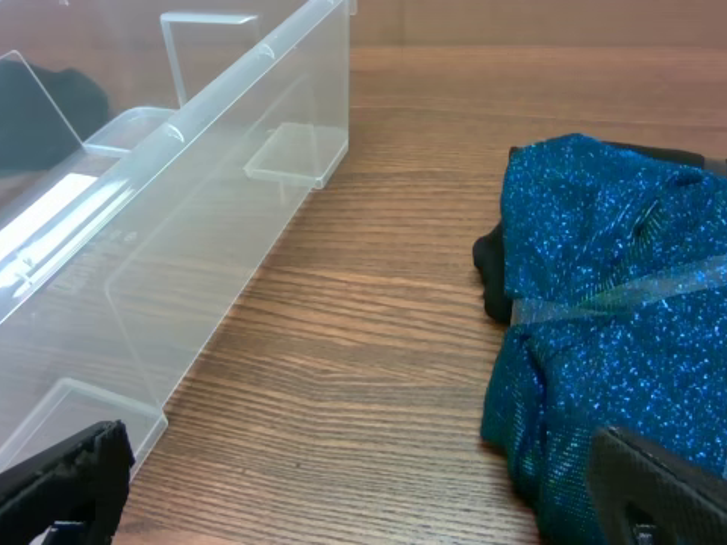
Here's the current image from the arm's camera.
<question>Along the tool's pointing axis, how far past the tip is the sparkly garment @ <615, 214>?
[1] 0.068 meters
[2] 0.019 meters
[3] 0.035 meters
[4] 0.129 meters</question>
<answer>[4] 0.129 meters</answer>
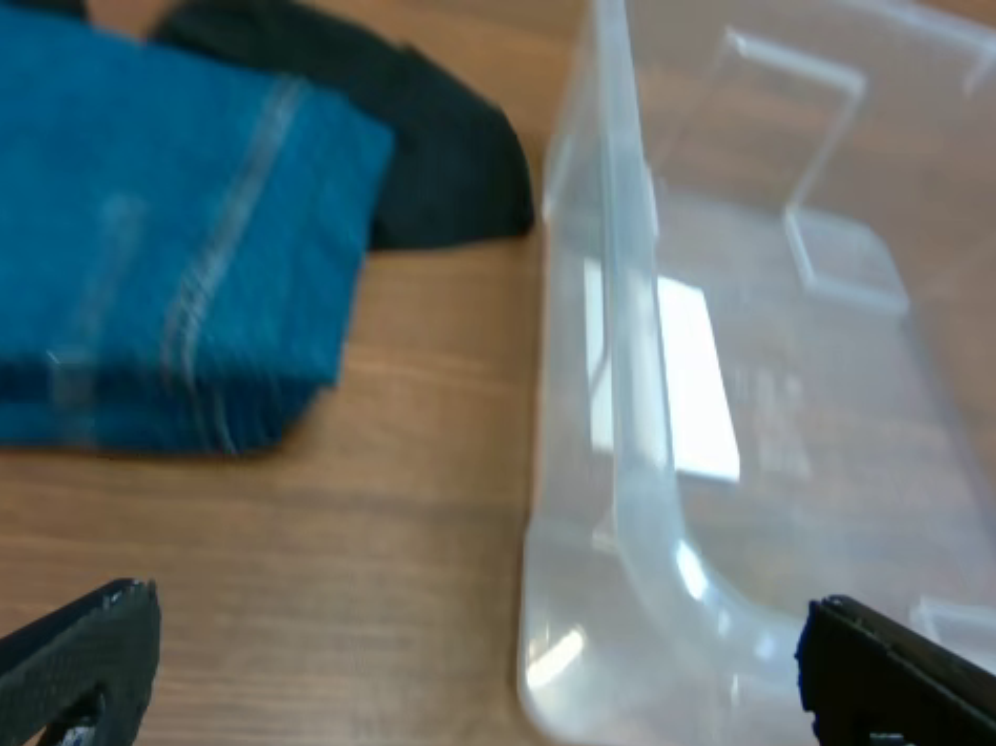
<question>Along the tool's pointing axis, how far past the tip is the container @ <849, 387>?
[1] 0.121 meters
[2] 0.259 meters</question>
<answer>[2] 0.259 meters</answer>
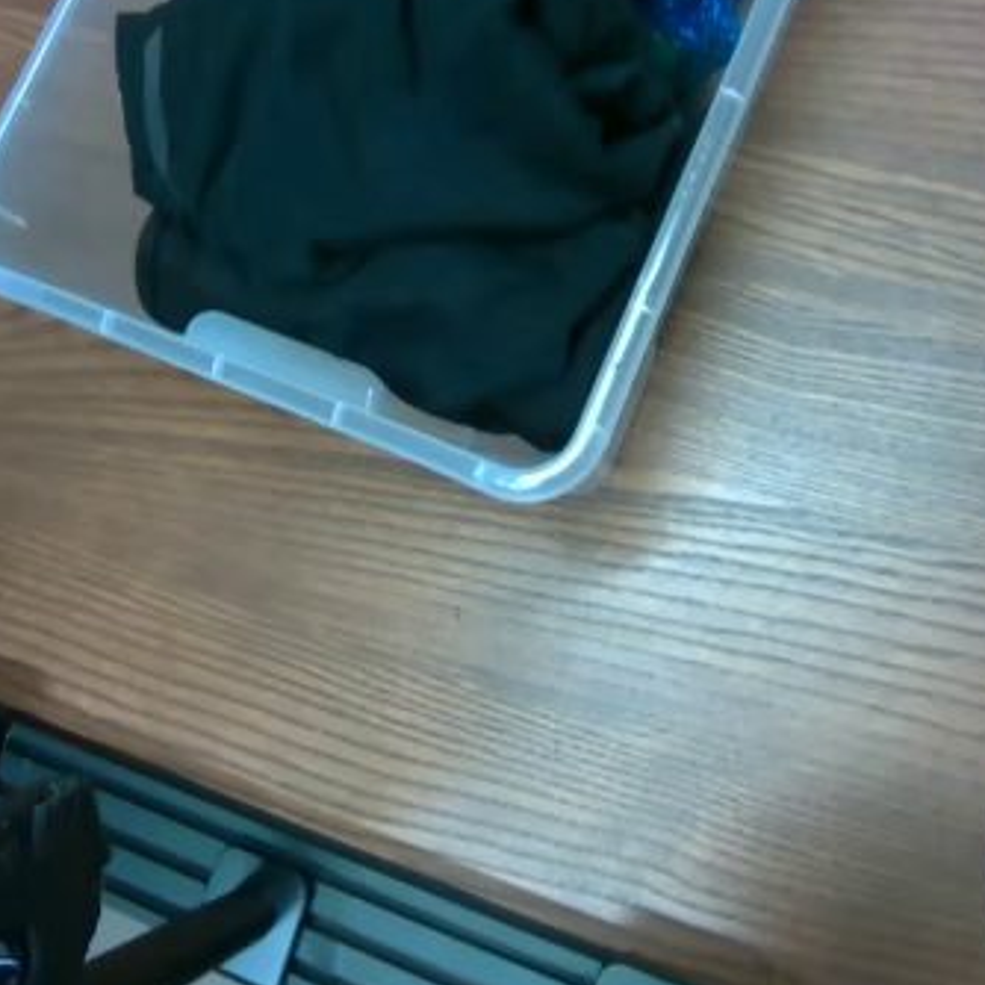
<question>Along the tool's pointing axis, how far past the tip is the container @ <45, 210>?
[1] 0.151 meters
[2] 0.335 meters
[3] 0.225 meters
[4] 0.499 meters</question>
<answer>[2] 0.335 meters</answer>
